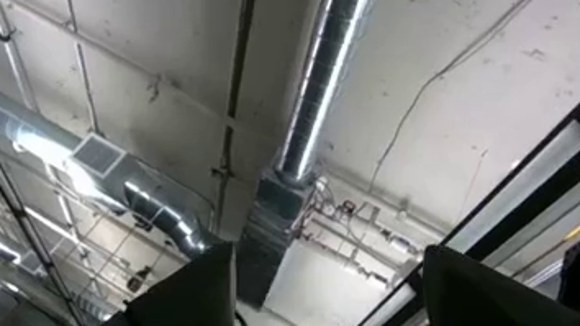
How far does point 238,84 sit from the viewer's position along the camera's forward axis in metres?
2.91

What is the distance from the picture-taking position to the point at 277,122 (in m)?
2.99

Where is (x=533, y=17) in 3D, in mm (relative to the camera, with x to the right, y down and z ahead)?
(909, -544, 1997)

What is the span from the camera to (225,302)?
0.293 feet

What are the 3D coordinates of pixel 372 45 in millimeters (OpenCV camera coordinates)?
(369, -526, 2388)

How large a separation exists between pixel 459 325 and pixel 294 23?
97.43 inches

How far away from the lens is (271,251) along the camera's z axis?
3543 mm

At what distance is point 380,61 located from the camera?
2.44 metres

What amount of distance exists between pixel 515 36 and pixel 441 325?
222.2 centimetres

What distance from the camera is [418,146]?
8.887 feet

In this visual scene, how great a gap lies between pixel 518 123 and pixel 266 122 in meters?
1.33

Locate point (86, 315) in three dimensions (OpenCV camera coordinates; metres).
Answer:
(-2.361, 1.764, 6.050)

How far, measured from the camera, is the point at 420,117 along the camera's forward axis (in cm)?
257.6

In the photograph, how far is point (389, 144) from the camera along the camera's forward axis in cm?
278.2

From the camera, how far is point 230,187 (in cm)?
368.3
